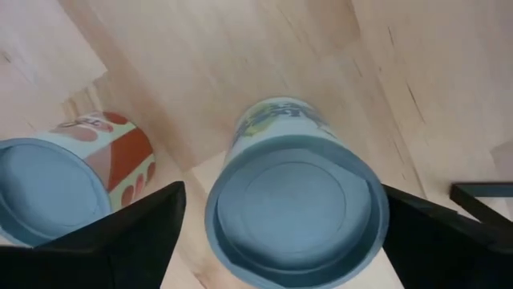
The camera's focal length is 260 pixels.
To shove the red-and-white tomato can located at x=67, y=180 toward the middle of the image, which side of it do you press on, right or left? Answer in JSON. -> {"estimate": "left"}
Reading the image from its right edge, does the red-and-white tomato can located at x=67, y=180 come later than the blue-topped can located at x=295, y=211? Answer in JSON. -> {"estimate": "yes"}
